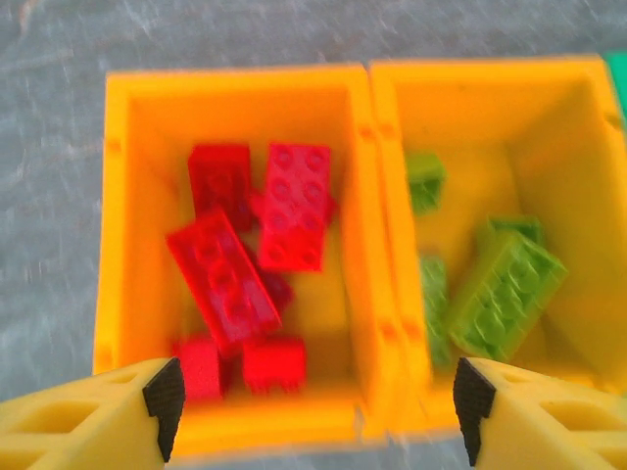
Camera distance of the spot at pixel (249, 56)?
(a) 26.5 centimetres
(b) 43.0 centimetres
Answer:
a
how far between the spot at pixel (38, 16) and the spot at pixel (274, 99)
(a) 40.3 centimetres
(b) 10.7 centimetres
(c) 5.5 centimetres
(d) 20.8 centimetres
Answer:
d
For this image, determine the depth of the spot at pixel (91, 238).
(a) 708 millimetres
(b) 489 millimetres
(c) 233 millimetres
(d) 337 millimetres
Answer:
c
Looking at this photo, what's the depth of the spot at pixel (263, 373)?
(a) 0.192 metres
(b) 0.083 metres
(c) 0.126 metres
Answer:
a
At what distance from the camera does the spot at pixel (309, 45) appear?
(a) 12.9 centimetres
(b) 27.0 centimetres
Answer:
b
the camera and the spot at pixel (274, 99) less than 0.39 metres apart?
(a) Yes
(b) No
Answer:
a
